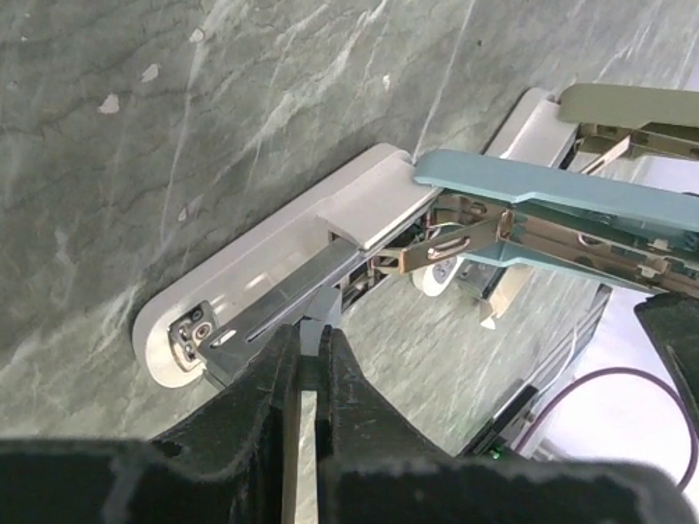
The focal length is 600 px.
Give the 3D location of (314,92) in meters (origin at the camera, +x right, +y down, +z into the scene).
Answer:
(-0.010, -0.046, 0.165)

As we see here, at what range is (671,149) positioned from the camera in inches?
10.09

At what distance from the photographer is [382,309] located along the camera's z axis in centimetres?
26.1

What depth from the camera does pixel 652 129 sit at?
249 mm

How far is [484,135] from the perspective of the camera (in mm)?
258

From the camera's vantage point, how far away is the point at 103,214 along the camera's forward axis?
0.427 feet

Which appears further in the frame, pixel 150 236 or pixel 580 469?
pixel 150 236

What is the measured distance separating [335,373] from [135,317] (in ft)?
0.22

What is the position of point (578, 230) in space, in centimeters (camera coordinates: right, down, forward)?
(6.7, -0.9, 17.6)

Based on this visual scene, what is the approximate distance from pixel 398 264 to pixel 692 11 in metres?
0.39

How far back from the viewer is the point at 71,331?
0.14 metres

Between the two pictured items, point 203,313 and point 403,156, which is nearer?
point 203,313

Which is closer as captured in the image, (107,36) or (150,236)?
(107,36)

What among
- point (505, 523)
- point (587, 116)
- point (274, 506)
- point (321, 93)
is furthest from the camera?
point (587, 116)

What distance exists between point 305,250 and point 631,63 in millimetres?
298

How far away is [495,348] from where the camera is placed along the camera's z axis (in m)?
0.44

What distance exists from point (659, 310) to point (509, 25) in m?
0.12

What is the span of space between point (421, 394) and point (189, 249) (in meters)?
0.23

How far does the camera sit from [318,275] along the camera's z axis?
161 millimetres

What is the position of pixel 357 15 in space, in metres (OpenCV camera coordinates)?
(0.002, -0.067, 0.164)

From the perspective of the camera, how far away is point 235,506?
0.04 metres

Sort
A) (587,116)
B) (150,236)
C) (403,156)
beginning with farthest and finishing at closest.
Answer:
1. (587,116)
2. (403,156)
3. (150,236)

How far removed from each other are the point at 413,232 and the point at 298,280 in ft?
0.14
